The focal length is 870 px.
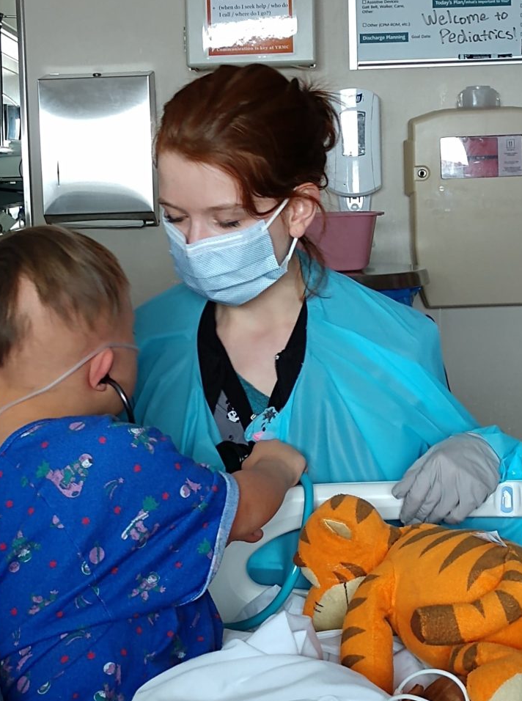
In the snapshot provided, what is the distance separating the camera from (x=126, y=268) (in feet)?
9.24

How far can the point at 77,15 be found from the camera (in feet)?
9.03

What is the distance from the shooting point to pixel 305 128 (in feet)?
4.72

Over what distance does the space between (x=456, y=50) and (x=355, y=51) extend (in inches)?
12.5

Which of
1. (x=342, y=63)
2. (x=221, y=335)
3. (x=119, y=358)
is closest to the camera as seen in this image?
(x=119, y=358)

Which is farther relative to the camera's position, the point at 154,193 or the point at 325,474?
the point at 154,193

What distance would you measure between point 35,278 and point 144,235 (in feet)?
6.11

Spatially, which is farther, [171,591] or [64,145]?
[64,145]

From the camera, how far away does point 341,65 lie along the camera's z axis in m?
2.75

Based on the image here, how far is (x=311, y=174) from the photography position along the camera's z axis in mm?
1492

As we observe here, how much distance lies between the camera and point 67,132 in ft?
9.09

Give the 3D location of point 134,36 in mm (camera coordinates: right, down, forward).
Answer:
(-398, -988, 2747)

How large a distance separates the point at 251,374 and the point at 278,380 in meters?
0.05

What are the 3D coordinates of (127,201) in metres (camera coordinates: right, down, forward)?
(-0.42, -0.47, 2.77)

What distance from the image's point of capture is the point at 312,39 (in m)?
2.70

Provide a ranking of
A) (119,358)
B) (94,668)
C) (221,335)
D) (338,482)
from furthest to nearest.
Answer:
(221,335) > (338,482) > (119,358) > (94,668)

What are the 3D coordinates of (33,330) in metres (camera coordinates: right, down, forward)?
(-0.25, -0.02, 0.97)

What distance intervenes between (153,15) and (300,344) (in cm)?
168

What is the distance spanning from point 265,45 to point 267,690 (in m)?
2.27

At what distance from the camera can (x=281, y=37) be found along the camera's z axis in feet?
8.91

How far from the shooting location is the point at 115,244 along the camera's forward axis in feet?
9.25

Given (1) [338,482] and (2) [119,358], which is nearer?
(2) [119,358]

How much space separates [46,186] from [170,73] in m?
0.53
